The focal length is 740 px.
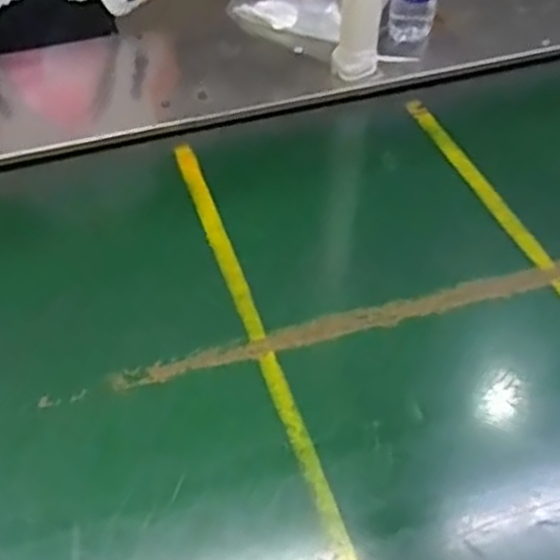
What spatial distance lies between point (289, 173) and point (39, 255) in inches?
14.97

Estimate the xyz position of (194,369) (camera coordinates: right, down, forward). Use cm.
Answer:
(-8.6, 9.0, 74.4)

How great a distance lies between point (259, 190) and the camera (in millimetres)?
1106

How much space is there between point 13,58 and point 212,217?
1.989 feet

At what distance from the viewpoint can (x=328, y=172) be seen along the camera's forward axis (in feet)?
3.744

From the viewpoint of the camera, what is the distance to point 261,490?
659 millimetres

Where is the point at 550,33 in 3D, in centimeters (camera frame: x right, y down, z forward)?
(41.5, -37.9, 121.5)

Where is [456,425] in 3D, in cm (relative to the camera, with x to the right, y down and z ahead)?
(17.2, 14.3, 73.5)

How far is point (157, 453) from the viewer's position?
2.233 feet

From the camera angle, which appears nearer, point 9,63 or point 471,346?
point 471,346

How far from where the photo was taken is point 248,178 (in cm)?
109.7

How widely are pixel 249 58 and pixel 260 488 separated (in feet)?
2.298

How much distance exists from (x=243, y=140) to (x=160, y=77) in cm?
25.5

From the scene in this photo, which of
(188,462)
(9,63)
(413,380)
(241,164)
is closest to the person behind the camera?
(188,462)

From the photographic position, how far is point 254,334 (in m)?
0.783

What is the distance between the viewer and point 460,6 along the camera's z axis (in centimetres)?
128.2

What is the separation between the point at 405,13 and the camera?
114.2 centimetres

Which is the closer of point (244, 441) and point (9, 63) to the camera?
point (244, 441)

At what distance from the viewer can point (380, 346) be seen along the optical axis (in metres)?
0.768

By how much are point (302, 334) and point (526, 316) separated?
0.235 m

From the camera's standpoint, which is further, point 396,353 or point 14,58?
point 14,58

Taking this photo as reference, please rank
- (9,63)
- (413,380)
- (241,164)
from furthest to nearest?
(9,63)
(241,164)
(413,380)

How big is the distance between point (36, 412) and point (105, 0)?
0.644 metres
